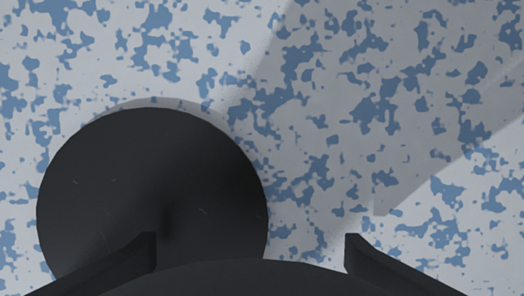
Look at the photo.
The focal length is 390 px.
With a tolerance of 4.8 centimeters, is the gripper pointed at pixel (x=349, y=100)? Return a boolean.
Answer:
false
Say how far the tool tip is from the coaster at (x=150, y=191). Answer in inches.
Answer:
2.0 inches
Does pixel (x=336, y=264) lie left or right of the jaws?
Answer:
right
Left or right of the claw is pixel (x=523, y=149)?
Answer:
right
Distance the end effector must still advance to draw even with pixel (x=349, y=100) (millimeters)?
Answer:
16 millimeters
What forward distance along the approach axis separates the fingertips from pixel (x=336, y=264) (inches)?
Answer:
0.6 inches
